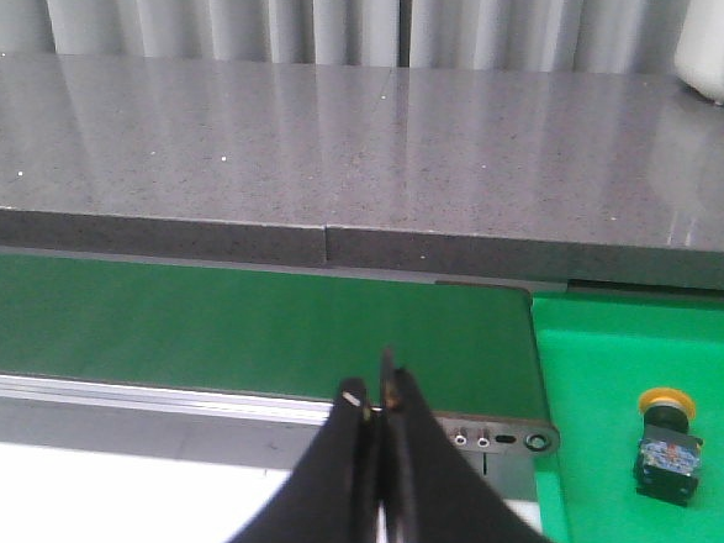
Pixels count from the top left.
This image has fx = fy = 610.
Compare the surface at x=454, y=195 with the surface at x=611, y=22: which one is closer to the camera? The surface at x=454, y=195.
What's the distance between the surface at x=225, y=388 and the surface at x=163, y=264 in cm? 17.5 centimeters.
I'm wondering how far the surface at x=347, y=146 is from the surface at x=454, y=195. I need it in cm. 18.6 centimeters.
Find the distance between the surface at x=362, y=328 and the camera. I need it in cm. 46.2 centimeters.
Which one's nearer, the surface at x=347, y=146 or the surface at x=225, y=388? The surface at x=225, y=388.
